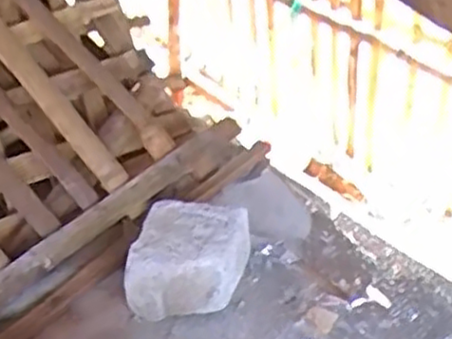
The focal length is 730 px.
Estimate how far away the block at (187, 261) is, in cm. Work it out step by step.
Opposite edges: (125, 261), (248, 260)
True size: about 13.9 cm
Apparent size = sqrt((248 - 125)^2 + (261 - 260)^2) = 123 px
Distance from the camera = focal length * true size / apparent size = 730 * 13.9 / 123 = 82.5 cm
